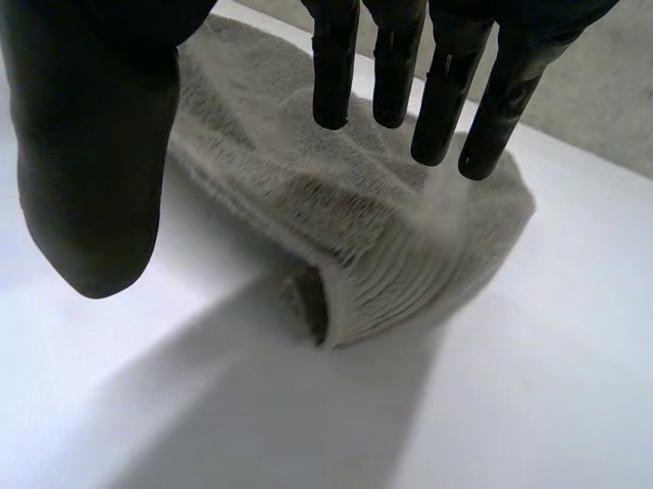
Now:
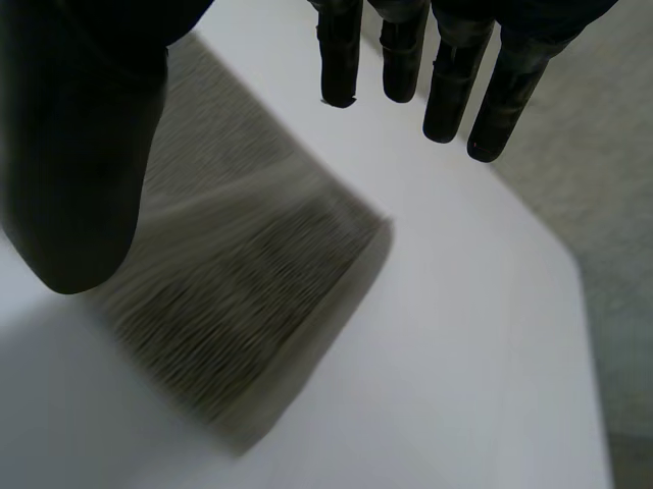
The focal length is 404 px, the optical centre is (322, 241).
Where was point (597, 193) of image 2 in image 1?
out of view
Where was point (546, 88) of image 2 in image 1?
out of view
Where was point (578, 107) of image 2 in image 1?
out of view
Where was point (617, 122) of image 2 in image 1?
out of view
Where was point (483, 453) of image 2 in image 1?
out of view
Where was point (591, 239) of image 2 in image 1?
out of view
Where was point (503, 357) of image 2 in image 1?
out of view
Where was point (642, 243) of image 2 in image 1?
out of view
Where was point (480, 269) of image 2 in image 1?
out of view
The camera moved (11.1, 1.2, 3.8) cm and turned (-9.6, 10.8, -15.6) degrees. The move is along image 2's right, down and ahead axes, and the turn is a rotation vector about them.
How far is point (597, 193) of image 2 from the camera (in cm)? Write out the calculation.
Same point in image 1: out of view, so can't triangulate
Depth by eye: about 60.5 cm
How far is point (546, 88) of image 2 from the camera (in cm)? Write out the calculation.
Same point in image 1: out of view, so can't triangulate
Depth by eye: about 57.5 cm
